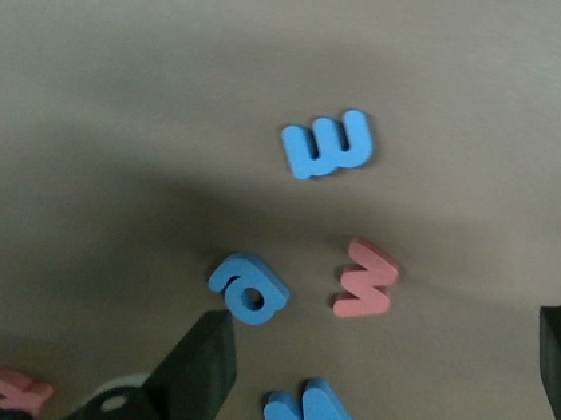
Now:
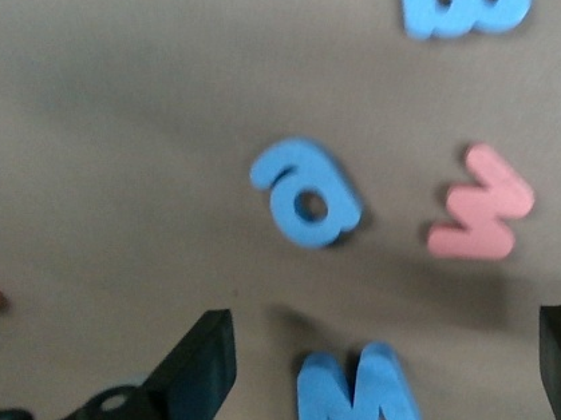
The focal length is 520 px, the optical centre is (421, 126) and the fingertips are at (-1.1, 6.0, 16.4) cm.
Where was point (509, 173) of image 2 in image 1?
[380, 256]
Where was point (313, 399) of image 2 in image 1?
out of view
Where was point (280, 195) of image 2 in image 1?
[231, 295]
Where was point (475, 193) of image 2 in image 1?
[359, 272]
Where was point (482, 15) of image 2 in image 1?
[342, 159]
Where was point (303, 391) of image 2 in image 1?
[269, 419]
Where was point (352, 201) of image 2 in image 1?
[279, 290]
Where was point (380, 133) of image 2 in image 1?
[290, 242]
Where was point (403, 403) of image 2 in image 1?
[337, 416]
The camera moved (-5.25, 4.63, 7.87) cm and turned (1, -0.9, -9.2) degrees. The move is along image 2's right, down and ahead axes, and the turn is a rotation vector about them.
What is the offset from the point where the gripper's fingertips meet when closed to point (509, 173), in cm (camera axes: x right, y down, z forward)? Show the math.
Match in image 1: (380, 256)
Lens distortion: small
With the camera's turn undone = (380, 256) rotated by (-1, 0.9, 9.2) degrees = (367, 258)
Shift in x = 367 - 509 = -142 px
Pixels from centre = 367 - 421 = -54 px
Depth = (focal length * move right - pixels from centre * move ahead) / shift = (520 * (-5.25) - (-54) * 7.87) / (-142) = (-2730 - (-424.98)) / (-142) = -2305.02 / (-142) = 16.2 cm
Right of the camera = (x - centre x) * depth / focal length = (509 - 421) * 16.2 / 520 = 2.7 cm
Down from the camera = (y - centre y) * depth / focal length = (173 - 126) * 16.2 / 520 = 1.5 cm
Offset = (right, down, depth) - fingertips = (2.7, 1.5, 16.2) - (-1.1, 6.0, 16.4) = (3.8, -4.5, -0.2) cm
Between the fingers? no
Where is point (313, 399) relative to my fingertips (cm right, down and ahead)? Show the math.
Match in image 1: out of view, so can't triangulate
Estimated depth: about 16.1 cm
Right of the camera = (x - centre x) * depth / focal length = (313 - 421) * 16.1 / 520 = -3.3 cm
Down from the camera = (y - centre y) * depth / focal length = (399 - 126) * 16.1 / 520 = 8.5 cm
Offset = (right, down, depth) - fingertips = (-3.3, 8.5, 16.1) - (-1.1, 6.0, 16.4) = (-2.2, 2.5, -0.3) cm
Between the fingers? no
